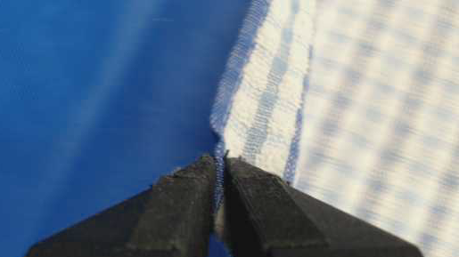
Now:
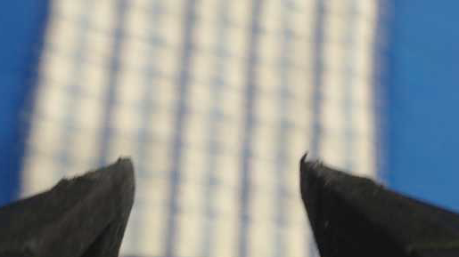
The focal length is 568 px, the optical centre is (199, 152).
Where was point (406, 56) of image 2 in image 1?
out of view
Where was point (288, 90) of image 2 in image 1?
out of view
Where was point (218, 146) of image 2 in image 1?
out of view
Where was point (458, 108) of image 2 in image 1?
out of view
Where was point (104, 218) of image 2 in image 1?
on the gripper
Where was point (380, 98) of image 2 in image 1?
out of view
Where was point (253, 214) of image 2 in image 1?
out of view
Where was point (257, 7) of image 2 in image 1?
out of view
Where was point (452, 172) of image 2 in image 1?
out of view
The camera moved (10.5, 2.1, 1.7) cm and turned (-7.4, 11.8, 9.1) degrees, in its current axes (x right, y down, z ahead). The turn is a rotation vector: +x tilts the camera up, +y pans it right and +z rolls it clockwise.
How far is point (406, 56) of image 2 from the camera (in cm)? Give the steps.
Same point in image 1: out of view, so can't triangulate
Depth by eye: about 25.0 cm
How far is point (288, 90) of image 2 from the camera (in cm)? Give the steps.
Same point in image 1: out of view, so can't triangulate
Depth by eye: about 23.7 cm
